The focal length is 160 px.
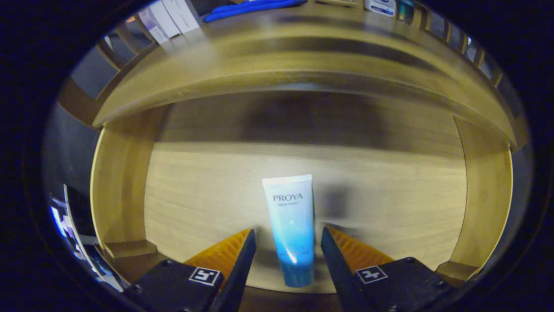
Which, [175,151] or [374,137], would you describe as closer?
[374,137]

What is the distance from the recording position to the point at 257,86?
2.81 inches

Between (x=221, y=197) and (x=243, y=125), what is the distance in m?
0.10

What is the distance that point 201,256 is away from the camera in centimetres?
8.5

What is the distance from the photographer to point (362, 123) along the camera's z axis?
0.17 m

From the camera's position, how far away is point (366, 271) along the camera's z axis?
0.06 metres

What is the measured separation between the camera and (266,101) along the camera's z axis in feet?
0.68

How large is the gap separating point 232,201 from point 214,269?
0.334ft

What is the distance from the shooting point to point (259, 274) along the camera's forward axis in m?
0.14

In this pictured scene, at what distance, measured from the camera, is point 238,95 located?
0.22 metres

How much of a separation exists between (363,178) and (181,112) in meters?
0.28

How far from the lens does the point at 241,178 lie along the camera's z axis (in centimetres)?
17.7

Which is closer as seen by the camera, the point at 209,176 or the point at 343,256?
the point at 343,256

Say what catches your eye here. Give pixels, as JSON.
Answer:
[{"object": "drawer", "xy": [122, 185]}, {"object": "tube", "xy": [291, 225]}, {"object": "blue cloth", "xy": [257, 6]}, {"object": "small jar", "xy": [380, 2]}, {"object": "bench", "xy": [285, 26]}]

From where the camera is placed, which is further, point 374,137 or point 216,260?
point 374,137

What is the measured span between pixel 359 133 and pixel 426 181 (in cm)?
11.5

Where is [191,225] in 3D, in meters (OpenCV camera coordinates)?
(-0.109, 0.096, 0.165)

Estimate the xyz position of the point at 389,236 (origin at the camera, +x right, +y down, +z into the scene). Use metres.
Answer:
(0.121, 0.099, 0.126)
